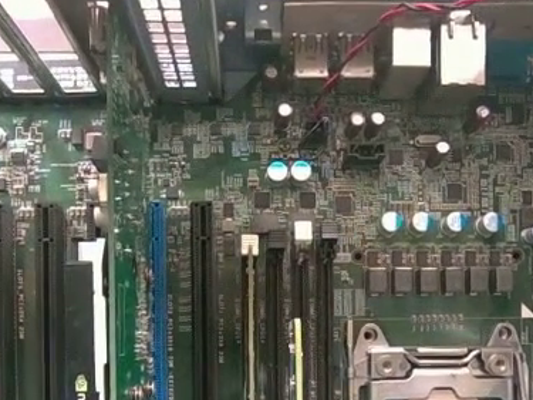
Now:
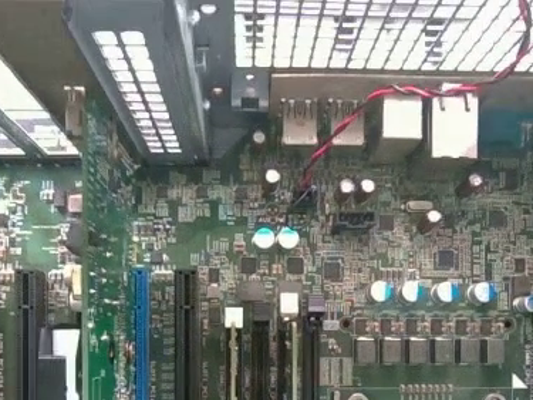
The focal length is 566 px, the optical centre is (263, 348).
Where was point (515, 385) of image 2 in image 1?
[524, 314]
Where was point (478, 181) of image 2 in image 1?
[485, 113]
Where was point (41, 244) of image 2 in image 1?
[60, 181]
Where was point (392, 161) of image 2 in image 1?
[401, 97]
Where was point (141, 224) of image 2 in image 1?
[157, 161]
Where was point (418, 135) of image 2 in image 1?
[427, 63]
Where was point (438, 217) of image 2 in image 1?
[446, 148]
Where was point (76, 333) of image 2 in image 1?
[101, 242]
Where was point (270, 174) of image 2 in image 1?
[283, 108]
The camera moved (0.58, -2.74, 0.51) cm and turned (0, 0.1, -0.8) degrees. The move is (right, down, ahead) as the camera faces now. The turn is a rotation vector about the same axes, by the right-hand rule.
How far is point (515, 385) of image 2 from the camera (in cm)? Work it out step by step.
Match in image 1: (524, 314)
Lens distortion: small
With the camera's turn undone = (524, 314) rotated by (0, -0.1, 0.8) degrees = (523, 318)
Shift in y = 318 - 385 = -67 px
Pixels from centre = 318 - 348 = -30 px
Depth = (focal length * move down - pixels from centre * move ahead) / shift = (566 * (-2.74) - (-30) * 0.51) / (-67) = (-1550.84 - (-15.3)) / (-67) = -1535.54 / (-67) = 22.9 cm
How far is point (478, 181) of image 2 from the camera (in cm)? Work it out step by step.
Match in image 1: (485, 113)
Lens distortion: small
With the camera's turn undone = (485, 113) rotated by (0, -0.1, 0.8) degrees = (487, 116)
Shift in y = 116 - 181 = -65 px
Pixels from centre = 116 - 348 = -232 px
Depth = (focal length * move down - pixels from centre * move ahead) / shift = (566 * (-2.74) - (-232) * 0.51) / (-65) = (-1550.84 - (-118.32)) / (-65) = -1432.52 / (-65) = 22.0 cm
